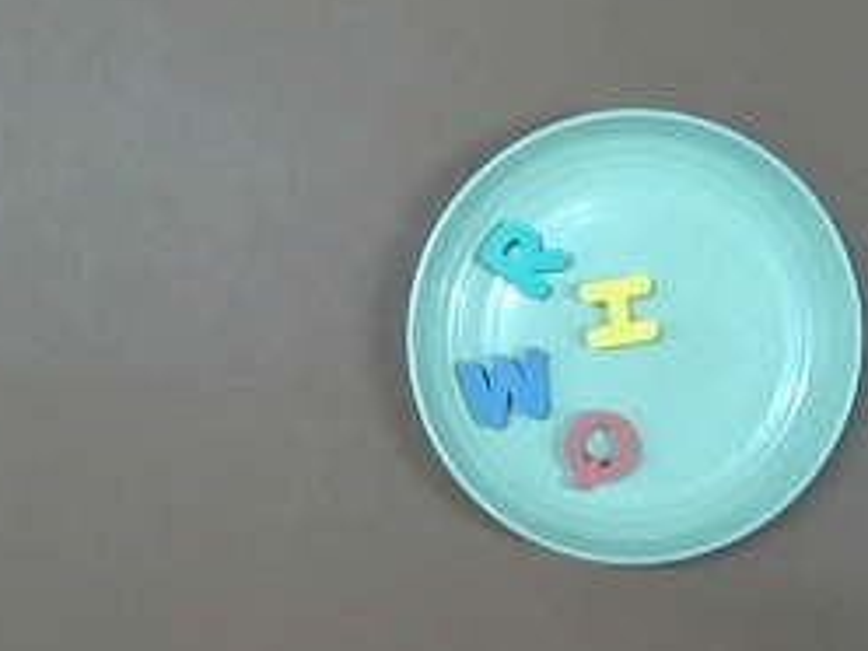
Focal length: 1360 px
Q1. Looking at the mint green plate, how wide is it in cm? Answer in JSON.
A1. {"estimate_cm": 19.9}

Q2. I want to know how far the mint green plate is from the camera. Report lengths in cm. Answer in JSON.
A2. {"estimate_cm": 61.6}

